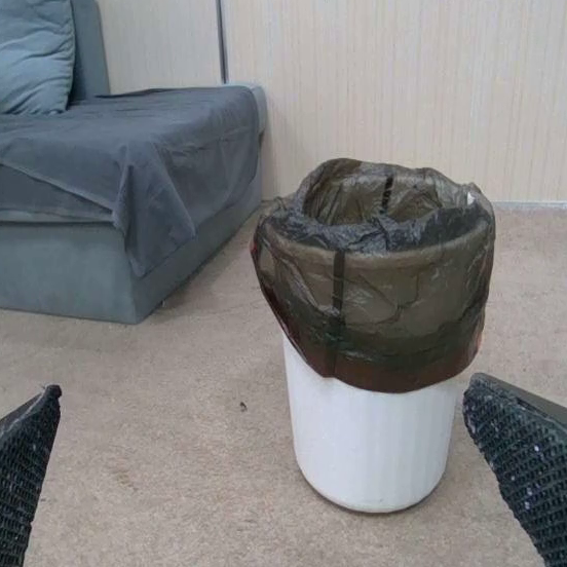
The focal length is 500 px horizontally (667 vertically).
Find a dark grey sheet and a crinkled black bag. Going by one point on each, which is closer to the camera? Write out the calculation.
Dark grey sheet: at (163, 159), depth ~ 103.2 cm
Crinkled black bag: at (373, 259), depth ~ 45.6 cm
Comparison: 45.6 < 103.2
Closer: crinkled black bag
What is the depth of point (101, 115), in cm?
134.9
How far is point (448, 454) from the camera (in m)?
0.581
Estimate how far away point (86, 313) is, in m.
1.149
